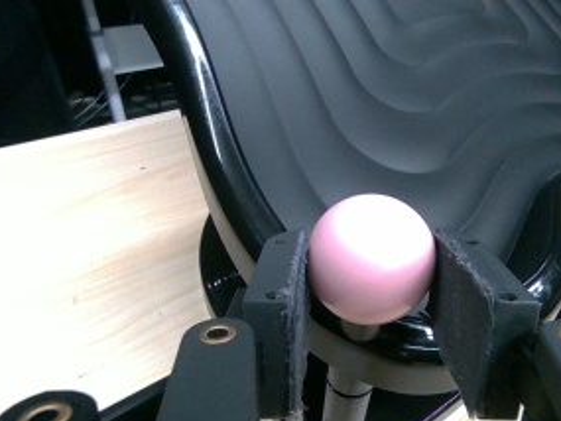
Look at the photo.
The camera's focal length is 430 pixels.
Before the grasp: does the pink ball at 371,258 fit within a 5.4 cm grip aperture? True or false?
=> True.
